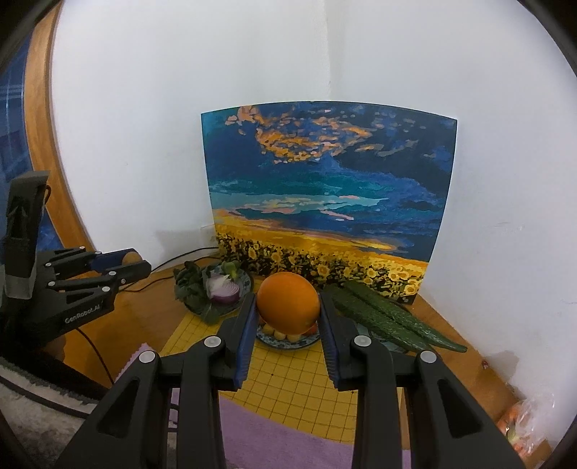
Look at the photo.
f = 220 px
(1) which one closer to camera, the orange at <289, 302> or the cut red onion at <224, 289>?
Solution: the orange
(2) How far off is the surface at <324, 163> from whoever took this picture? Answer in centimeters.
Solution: 36.4 cm
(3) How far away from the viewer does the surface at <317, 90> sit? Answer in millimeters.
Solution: 501 mm
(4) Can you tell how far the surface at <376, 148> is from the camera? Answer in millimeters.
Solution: 318 mm
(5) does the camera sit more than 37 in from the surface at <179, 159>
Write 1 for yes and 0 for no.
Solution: 0
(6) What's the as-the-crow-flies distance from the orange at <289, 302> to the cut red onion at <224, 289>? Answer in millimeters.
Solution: 373 mm
